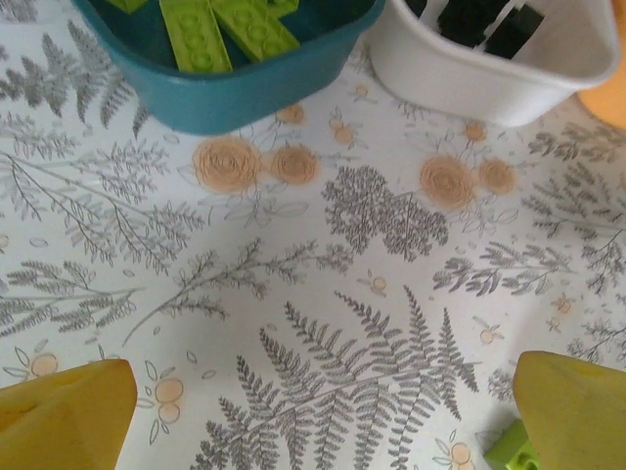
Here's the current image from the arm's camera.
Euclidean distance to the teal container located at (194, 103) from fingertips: 15 cm
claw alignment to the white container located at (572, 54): 19 cm to the right and 7 cm up
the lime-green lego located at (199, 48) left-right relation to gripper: left
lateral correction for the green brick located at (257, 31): left
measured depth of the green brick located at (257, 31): 25 cm
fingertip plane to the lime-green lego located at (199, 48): 19 cm
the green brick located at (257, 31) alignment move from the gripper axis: 4 cm to the left and 8 cm up
